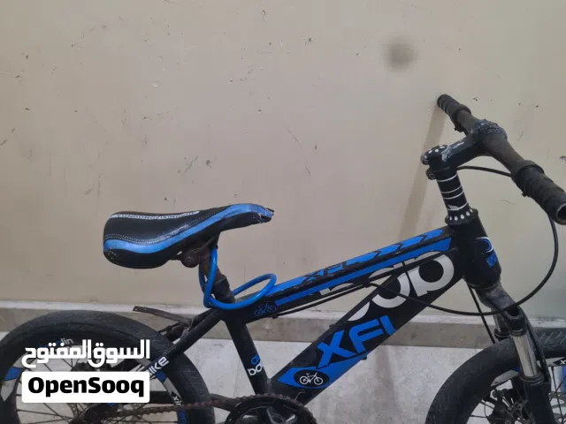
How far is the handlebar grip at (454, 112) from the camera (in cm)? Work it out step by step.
Endpoints: (439, 96), (465, 131)
Real span: about 8.6 cm
Span in pixels = sqrt((465 - 439)^2 + (131 - 96)^2) = 44 px
Focal length: about 430 px
Distance = focal length * real span / span in pixels = 430 * 8.6 / 44 = 84.0 cm
